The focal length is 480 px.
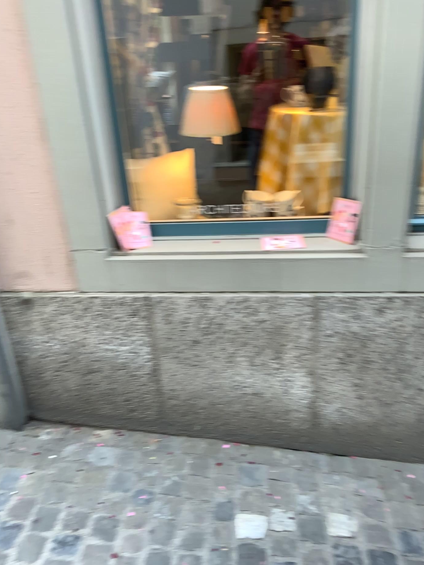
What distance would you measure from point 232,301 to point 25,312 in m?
0.84

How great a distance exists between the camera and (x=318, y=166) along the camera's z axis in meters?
1.99

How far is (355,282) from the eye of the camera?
1722 millimetres

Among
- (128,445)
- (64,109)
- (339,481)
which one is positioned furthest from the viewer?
(128,445)

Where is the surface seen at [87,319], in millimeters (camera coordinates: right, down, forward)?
(-495, 147, 1930)

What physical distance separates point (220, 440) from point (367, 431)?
0.60 metres

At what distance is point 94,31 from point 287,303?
1.14 m

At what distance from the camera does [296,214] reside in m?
2.11

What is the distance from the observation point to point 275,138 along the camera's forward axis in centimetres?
212

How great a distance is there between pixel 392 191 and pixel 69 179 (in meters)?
1.09

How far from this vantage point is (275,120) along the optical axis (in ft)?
6.88

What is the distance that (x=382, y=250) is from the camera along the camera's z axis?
5.45 ft

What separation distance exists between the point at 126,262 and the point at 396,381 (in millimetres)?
1117

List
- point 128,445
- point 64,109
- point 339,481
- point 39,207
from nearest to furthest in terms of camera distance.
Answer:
point 64,109, point 39,207, point 339,481, point 128,445

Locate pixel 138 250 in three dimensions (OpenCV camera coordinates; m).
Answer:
(-0.28, -0.12, 1.81)

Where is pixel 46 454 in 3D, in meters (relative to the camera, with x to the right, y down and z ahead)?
(-0.68, 0.70, 1.99)

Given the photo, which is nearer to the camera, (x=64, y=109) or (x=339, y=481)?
(x=64, y=109)

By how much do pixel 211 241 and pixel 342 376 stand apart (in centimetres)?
72

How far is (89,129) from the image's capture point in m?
1.65

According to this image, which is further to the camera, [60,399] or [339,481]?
[60,399]

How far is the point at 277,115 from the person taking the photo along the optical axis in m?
2.09

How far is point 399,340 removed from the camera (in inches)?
69.8
